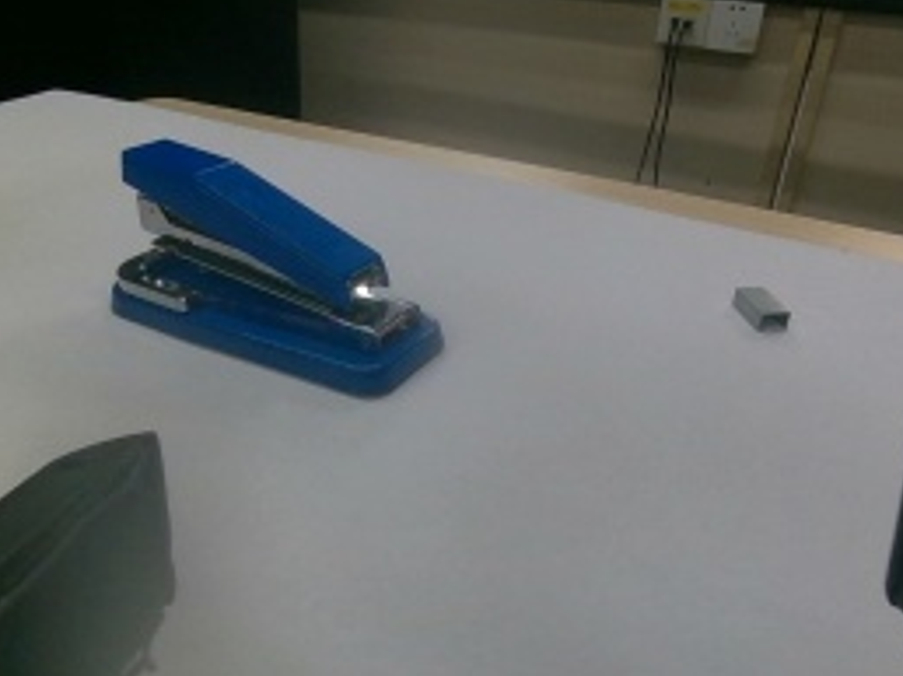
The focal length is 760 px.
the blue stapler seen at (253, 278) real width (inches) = 2
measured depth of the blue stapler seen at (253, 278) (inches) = 11
